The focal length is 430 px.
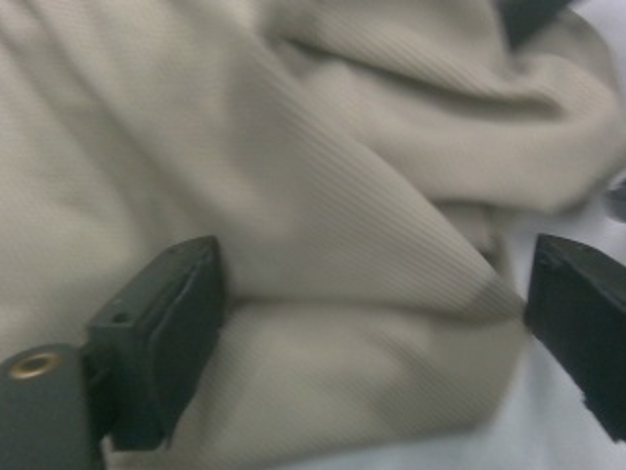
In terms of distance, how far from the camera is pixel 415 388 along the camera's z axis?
3.36 inches

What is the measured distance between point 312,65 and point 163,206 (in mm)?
53

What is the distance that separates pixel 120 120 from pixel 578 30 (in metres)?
0.164

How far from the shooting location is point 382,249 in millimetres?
92

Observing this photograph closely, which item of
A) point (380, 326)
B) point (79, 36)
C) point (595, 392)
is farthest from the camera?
point (79, 36)

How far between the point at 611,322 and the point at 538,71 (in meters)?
0.085

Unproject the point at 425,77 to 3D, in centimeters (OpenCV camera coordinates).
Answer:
(3.0, -4.2, 11.1)

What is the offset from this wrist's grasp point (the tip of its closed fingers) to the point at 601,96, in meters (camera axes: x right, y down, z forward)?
(0.067, -0.047, 0.003)

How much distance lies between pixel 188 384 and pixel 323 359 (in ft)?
0.088

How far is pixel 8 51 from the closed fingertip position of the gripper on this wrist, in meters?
0.117

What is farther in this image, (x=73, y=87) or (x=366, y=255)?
(x=73, y=87)

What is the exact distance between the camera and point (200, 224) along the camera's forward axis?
100mm

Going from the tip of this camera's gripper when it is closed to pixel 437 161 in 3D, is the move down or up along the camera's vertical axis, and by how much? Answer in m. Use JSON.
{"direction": "up", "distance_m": 0.026}

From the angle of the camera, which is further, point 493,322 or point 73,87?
point 73,87

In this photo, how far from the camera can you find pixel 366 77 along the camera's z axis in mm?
115

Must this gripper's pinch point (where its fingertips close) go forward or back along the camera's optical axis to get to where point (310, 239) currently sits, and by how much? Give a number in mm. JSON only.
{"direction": "back", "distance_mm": 18}

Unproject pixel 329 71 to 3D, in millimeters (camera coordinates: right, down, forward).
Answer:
(5, -43, 112)

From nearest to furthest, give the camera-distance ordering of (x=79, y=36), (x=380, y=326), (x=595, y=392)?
(x=595, y=392) < (x=380, y=326) < (x=79, y=36)

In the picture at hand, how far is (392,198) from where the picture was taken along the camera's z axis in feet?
0.298

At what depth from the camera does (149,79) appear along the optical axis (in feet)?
0.349

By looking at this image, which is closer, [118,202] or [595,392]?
[595,392]

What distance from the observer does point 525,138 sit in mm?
108

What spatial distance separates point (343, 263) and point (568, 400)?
2.16 inches

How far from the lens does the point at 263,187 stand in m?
0.097

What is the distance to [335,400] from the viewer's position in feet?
0.279

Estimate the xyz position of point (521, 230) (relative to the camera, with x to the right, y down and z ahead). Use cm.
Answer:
(5.5, -0.1, 10.8)
